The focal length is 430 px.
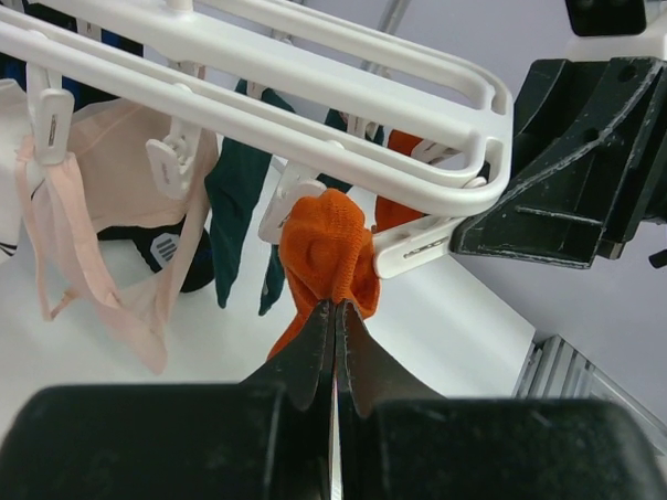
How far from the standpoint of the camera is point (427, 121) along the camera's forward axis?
0.20 meters

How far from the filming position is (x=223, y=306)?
45.0 centimetres

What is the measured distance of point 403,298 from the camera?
0.71m

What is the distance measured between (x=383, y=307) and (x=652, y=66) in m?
0.52

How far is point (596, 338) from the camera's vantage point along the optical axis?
0.75 metres

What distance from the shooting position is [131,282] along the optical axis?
0.55 metres

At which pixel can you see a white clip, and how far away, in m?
(416,251), 0.194 m

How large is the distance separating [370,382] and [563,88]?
21.7 cm

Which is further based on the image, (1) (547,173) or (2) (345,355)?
(1) (547,173)

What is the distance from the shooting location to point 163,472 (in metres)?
0.03

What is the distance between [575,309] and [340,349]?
0.78 metres

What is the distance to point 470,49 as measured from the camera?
0.62 meters

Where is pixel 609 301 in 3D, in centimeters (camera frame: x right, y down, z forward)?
(45.4, 8.5, 70.4)

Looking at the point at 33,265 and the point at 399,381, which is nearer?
the point at 399,381

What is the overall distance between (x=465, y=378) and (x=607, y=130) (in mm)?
544

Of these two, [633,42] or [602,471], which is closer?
[602,471]

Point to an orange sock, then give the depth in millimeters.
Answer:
(325, 248), 144 millimeters

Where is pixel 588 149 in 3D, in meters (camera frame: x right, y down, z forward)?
(0.117, -0.046, 0.197)

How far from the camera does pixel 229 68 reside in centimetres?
20.5
